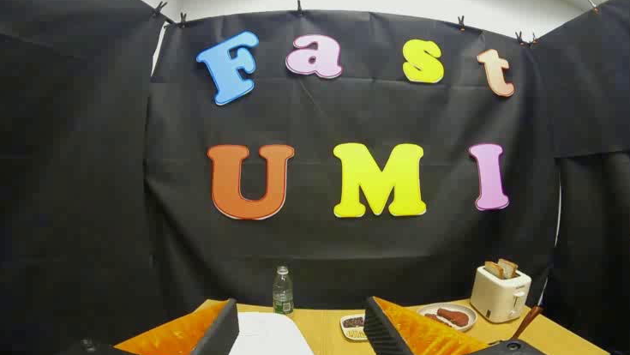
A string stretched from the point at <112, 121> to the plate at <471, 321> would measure 1.33 meters.
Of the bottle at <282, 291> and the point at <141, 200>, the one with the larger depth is the point at <141, 200>.
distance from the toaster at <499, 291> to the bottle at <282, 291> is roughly 0.60 meters
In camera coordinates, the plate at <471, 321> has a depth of 0.58 meters.
